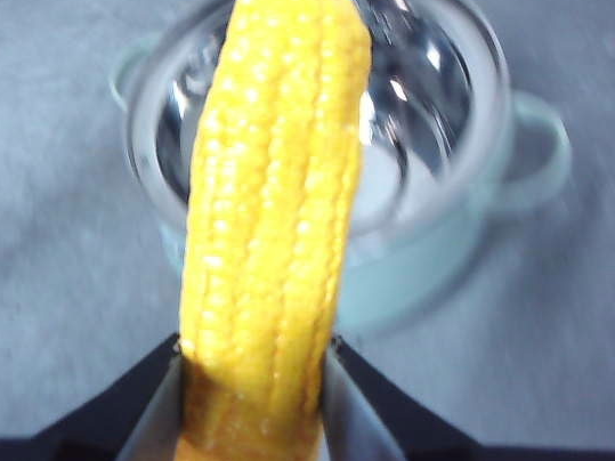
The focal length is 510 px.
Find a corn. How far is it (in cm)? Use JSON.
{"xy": [273, 202], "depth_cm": 10.8}
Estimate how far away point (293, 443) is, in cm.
11.7
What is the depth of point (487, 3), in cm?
49.6
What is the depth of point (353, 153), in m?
0.110
